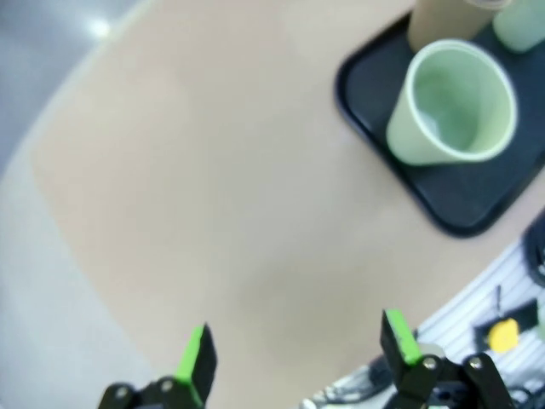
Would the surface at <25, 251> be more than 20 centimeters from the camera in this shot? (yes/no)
Yes.

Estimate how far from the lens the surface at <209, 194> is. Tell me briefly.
37.8 centimeters from the camera.

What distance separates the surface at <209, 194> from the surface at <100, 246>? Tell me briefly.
Around 20.0 centimeters.

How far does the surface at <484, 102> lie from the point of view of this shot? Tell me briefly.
It's roughly 21.2 centimeters from the lens.

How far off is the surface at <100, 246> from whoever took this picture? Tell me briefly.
41.9 centimeters from the camera.

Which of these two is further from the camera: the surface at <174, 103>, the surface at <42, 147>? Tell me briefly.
It would be the surface at <42, 147>.

